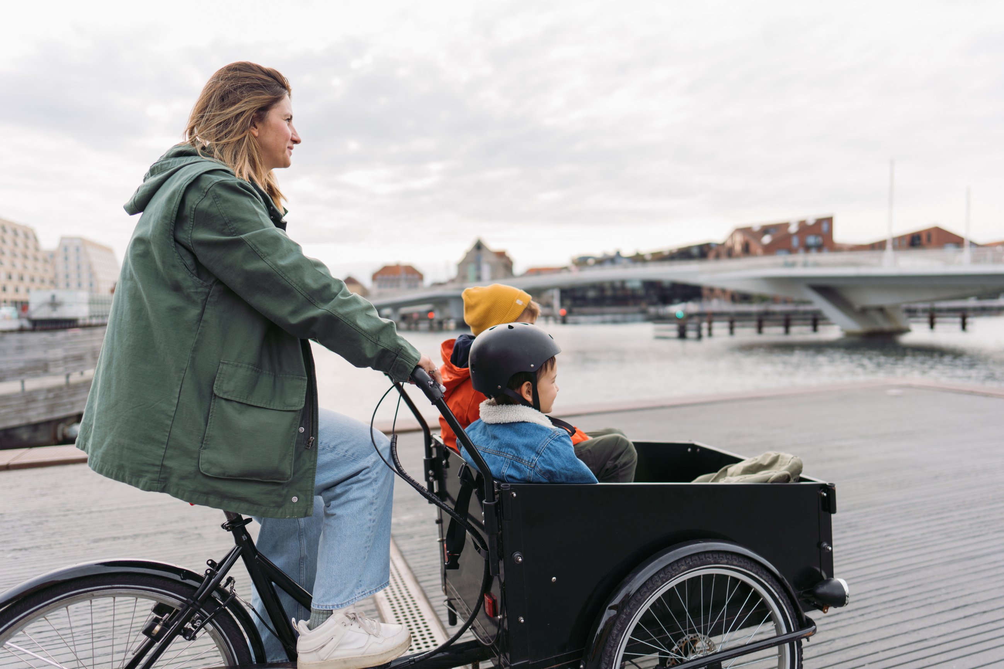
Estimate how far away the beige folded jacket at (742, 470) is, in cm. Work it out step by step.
Opposite edges: (695, 478), (799, 477)
Physical size ≈ 30.4 cm
Size in the image = √((799 - 695)² + (478 - 477)²) = 104 px
Focal length ≈ 620 px
Depth = focal length · physical size / size in the image = 620 · 30.4 / 104 = 181.2 cm
